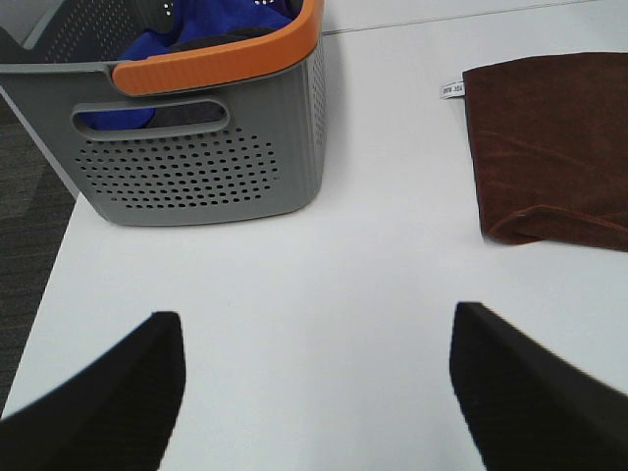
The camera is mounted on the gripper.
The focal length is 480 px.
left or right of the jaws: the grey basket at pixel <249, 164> left
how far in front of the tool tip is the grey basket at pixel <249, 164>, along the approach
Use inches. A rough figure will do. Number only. 12
